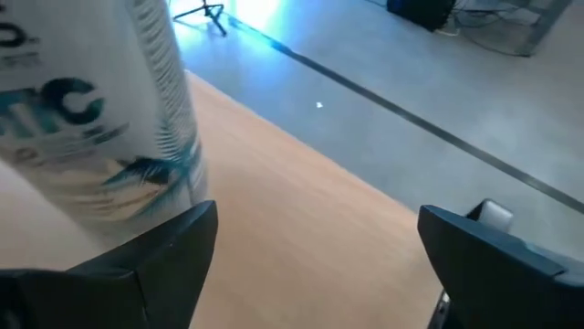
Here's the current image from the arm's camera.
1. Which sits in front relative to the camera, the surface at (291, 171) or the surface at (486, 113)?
the surface at (291, 171)
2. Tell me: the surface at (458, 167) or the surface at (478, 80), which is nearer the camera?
the surface at (458, 167)
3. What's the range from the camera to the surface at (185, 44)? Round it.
approximately 2.0 m
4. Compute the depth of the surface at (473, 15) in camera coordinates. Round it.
approximately 2.7 m
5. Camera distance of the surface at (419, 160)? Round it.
approximately 1.5 m
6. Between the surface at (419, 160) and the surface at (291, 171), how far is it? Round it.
approximately 1.5 m
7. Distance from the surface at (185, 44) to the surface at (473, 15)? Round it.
approximately 2.5 m
